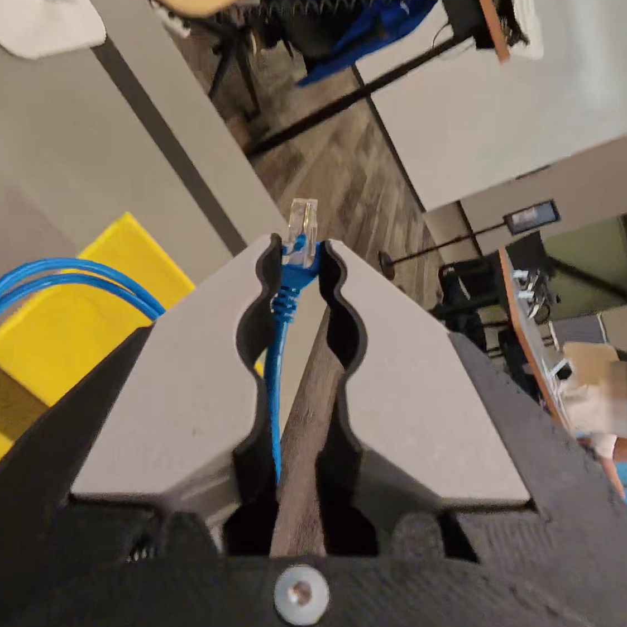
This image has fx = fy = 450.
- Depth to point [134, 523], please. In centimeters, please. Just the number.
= 6.1
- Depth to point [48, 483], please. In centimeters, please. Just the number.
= 6.5
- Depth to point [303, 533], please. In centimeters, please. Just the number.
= 172.9
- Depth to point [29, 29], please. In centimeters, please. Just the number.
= 43.1
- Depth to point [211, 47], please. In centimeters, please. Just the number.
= 207.1
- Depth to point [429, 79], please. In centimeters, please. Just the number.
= 413.3
